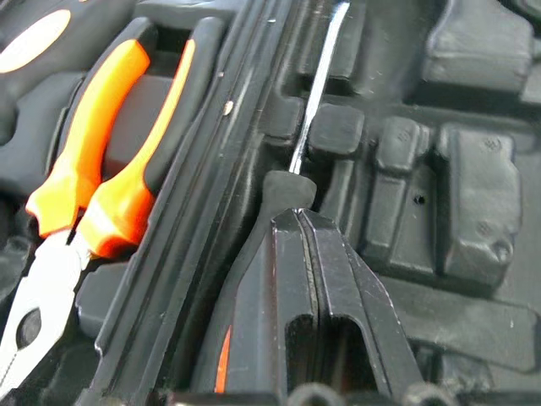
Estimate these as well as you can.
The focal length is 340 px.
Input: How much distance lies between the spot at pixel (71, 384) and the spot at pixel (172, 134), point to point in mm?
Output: 85
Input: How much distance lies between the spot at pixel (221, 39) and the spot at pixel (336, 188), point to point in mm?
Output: 77
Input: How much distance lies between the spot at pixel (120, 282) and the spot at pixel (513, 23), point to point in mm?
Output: 167
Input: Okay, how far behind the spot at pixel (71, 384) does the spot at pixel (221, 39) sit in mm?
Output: 33
